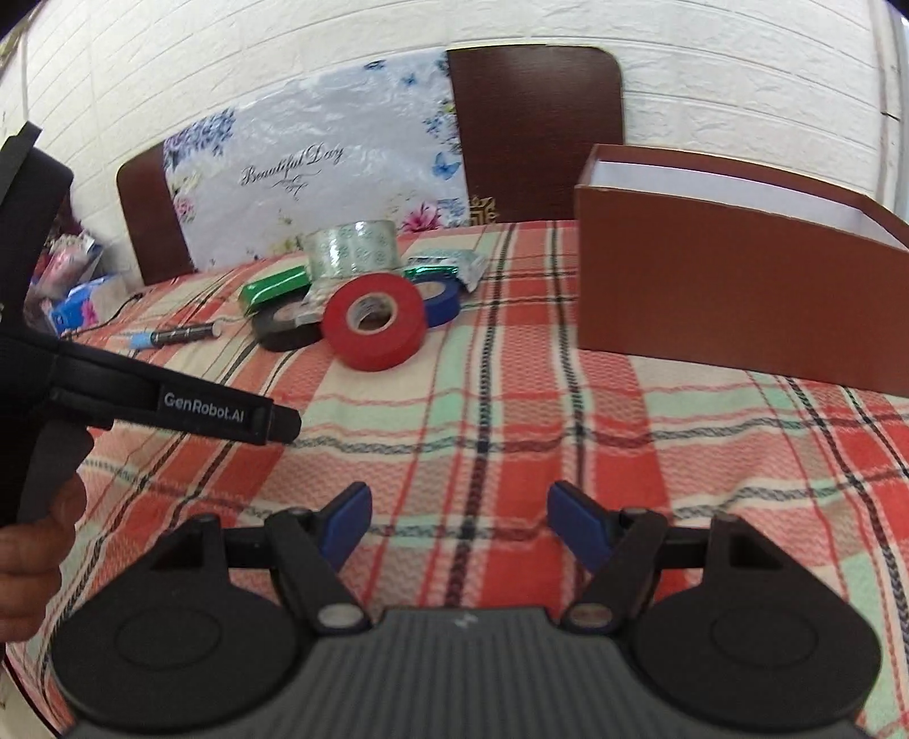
**Question:** Suppose the picture is shown in a mirror. Does the black tape roll at (276, 329) then appear on the right?
**Answer:** Yes

**Question:** If the camera image were flipped horizontally, on which side of the blue tape roll at (440, 293) would the black tape roll at (276, 329) appear, right or left?
**Answer:** Right

